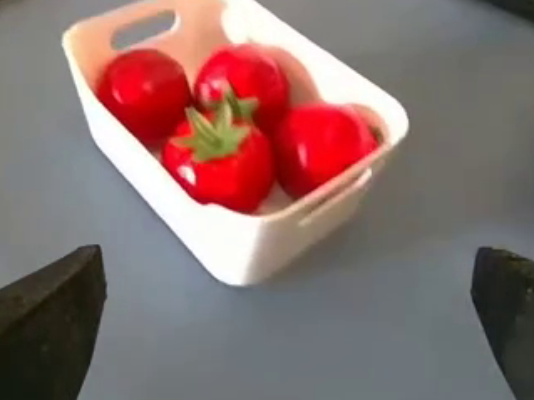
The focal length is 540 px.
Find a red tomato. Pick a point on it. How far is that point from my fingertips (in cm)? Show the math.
Where the fingertips would meet: at (292, 271), depth ~ 11.0 cm
Red tomato: at (143, 87), depth ~ 35.0 cm
Ahead = object depth - fingertip depth = 35.0 - 11.0 = 24.0 cm
Right of the fingertips ~ -7.4 cm
Down from the fingertips ~ -7.6 cm
Straight-line distance = sqrt(ahead**2 + right**2 + down**2) = sqrt(24.0**2 + (-7.4)**2 + (-7.6)**2) = 26.2 cm
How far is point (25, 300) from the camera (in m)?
0.08
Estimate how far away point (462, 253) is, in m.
0.36
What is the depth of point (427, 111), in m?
0.45
